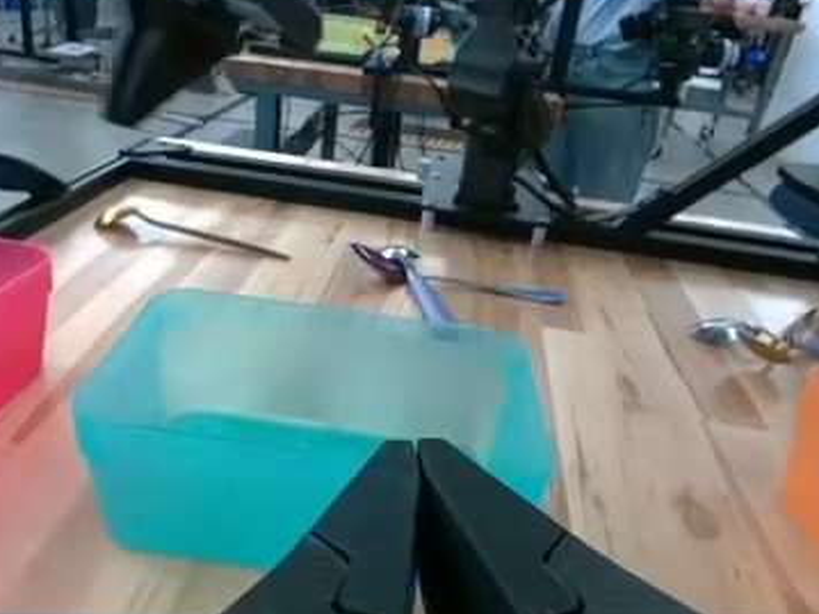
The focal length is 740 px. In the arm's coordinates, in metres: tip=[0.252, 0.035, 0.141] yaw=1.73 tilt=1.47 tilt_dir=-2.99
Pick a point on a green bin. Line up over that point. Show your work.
Green bin: pixel (302, 423)
Spot straight below the gripper: below the image
Gap right in the image: about -0.028 m
Gap up in the image: about 0.264 m
Image right, in the arm's axes = (cos(yaw), sin(yaw)) = (cos(1.73), sin(1.73)) = (-0.159, 0.987)
Image up, in the arm's axes = (-sin(yaw), cos(yaw)) = (-0.987, -0.159)
Move = gap right * image right + gap up * image up = -0.028 * (-0.159, 0.987) + 0.264 * (-0.987, -0.159) = (-0.256, -0.070) m
New position = tip + move = (0.252, 0.035) + (-0.256, -0.070) = (-0.004, -0.035) m
Distance to move = sqrt((-0.256)^2 + (-0.070)^2) = 0.265 m
Already lined up (within 0.02 m)? 0.265 >= 0.02, so no
